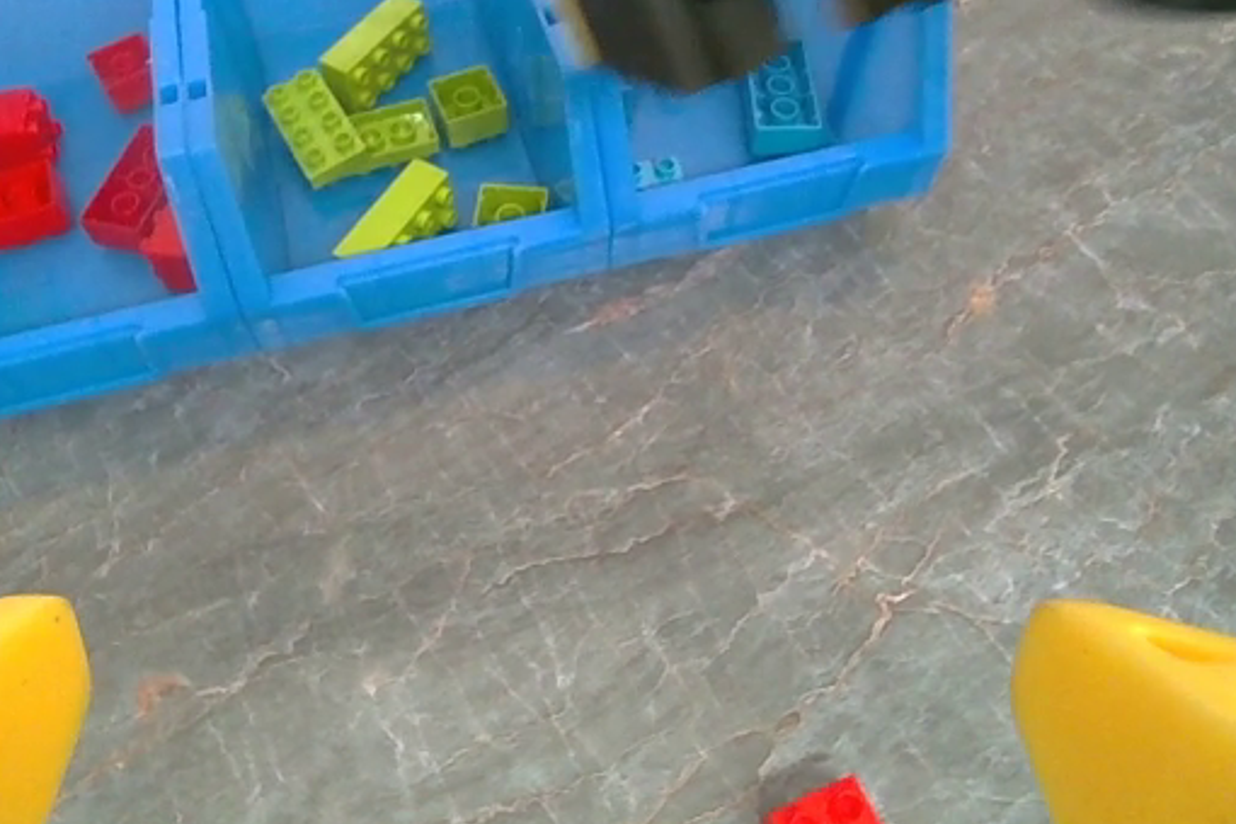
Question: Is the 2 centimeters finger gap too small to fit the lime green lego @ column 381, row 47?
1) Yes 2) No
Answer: 1

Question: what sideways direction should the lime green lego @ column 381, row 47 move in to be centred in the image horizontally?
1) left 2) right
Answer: 2

